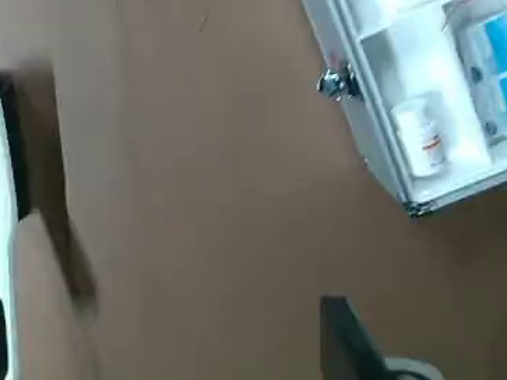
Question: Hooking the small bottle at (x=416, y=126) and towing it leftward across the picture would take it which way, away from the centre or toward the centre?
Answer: toward the centre

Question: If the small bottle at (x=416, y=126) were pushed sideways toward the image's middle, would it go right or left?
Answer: left

